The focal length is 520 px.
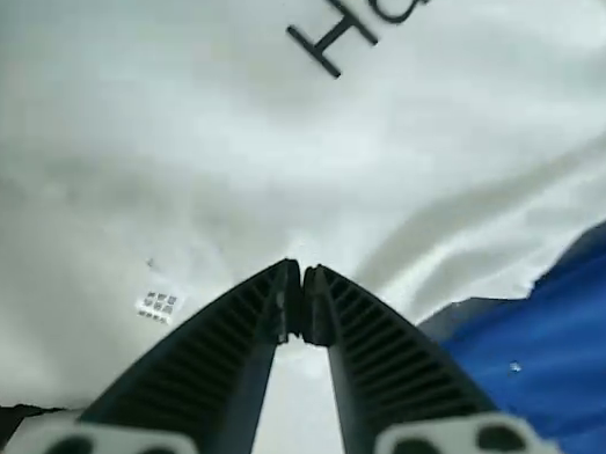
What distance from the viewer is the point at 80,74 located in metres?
0.17

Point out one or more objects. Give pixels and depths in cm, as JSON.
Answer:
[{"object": "blue shirt", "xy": [600, 361], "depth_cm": 18.0}, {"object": "white shirt", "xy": [242, 140], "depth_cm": 17.4}]

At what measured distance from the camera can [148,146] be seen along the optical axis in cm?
18.0

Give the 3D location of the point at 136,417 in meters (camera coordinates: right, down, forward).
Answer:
(-0.026, 0.030, 0.086)

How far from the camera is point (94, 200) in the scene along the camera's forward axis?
19.5cm

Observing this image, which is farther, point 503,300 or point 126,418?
point 503,300

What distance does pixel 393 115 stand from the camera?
16.3 cm

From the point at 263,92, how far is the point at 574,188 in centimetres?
10.6

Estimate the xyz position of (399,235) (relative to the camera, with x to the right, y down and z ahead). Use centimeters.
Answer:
(3.5, 0.3, 18.7)

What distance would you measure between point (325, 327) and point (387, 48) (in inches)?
3.35

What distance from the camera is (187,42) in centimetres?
15.9

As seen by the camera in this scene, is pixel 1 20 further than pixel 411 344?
Yes

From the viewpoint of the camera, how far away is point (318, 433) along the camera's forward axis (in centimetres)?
25.6

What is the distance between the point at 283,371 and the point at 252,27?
14.6cm

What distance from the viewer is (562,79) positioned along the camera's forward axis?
0.15 metres

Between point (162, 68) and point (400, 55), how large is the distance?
73 millimetres

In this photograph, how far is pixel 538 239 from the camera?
0.18 m

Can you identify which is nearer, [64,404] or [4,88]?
[4,88]
